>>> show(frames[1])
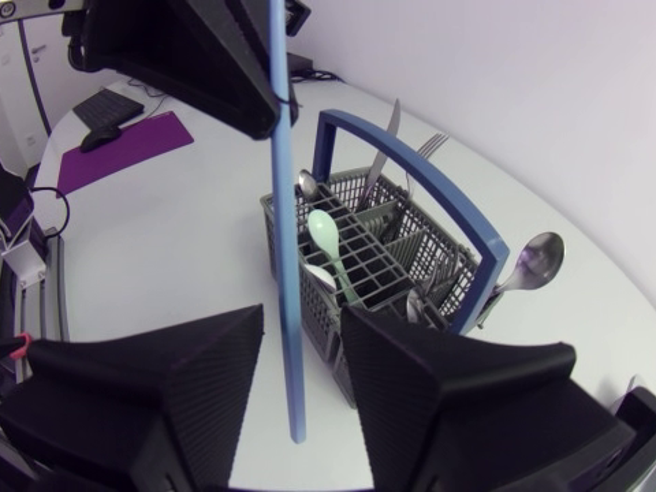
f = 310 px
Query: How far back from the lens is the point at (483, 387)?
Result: about 3.9 centimetres
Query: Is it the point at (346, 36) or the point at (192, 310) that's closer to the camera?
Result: the point at (192, 310)
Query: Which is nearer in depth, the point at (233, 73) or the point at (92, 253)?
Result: the point at (233, 73)
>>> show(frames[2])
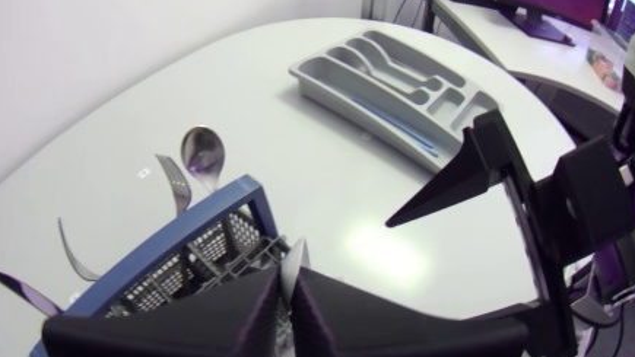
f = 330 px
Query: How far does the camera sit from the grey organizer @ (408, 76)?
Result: about 66.3 centimetres
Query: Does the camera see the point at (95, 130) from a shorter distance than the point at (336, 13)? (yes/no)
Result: yes
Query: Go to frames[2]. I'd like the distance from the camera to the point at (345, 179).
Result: about 49.9 centimetres
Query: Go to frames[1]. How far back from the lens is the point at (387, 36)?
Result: about 72.9 centimetres
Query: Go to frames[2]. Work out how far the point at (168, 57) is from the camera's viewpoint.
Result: about 70.7 centimetres
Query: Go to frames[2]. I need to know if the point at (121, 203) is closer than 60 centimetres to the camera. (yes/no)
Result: yes
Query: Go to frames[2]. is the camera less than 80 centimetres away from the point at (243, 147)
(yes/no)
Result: yes
